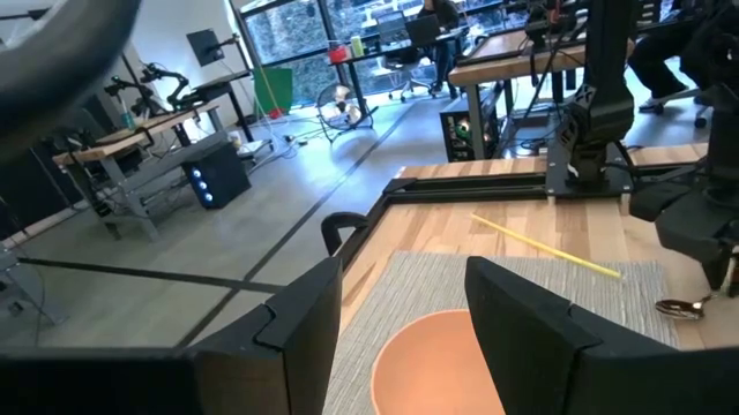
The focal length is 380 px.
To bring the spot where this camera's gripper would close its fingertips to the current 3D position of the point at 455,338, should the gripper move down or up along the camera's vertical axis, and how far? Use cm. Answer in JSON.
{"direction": "down", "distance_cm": 10.9}

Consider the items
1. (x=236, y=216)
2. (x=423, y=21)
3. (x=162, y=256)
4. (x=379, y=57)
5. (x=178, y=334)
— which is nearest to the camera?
(x=178, y=334)

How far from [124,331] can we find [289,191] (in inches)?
63.99

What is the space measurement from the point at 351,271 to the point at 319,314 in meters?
0.54

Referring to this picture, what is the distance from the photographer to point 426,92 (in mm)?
4717

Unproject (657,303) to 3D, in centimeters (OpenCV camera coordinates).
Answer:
(31.4, 10.2, 40.7)

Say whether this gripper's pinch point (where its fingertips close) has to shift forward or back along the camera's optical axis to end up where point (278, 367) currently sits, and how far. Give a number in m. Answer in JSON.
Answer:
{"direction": "back", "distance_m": 0.054}

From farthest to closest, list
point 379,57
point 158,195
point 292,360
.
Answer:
point 379,57 > point 158,195 > point 292,360

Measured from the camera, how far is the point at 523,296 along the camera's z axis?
7.9 cm

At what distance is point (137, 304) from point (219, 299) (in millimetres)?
601

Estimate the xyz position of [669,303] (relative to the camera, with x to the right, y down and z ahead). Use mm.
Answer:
(324, 101, 402)

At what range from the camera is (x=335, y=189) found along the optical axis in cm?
308.3

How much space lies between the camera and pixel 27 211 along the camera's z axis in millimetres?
3654

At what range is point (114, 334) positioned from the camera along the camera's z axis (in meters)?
2.06

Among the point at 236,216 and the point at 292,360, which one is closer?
the point at 292,360

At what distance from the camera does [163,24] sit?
3.85 meters

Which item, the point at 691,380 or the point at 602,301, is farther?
the point at 602,301

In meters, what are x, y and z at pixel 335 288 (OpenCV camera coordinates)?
(-0.009, 0.019, 0.091)

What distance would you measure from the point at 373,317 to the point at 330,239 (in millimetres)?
245

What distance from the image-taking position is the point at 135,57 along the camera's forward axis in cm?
355.5

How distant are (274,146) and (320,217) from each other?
219.4cm

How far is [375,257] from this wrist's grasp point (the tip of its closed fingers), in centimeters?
52.2

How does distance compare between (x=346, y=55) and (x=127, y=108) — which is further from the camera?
(x=346, y=55)

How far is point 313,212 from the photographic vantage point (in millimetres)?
2814

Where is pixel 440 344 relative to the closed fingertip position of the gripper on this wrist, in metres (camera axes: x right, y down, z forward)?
(0.059, 0.115, 0.268)

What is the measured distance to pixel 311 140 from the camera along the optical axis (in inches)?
178.63

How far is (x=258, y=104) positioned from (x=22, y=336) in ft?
11.66
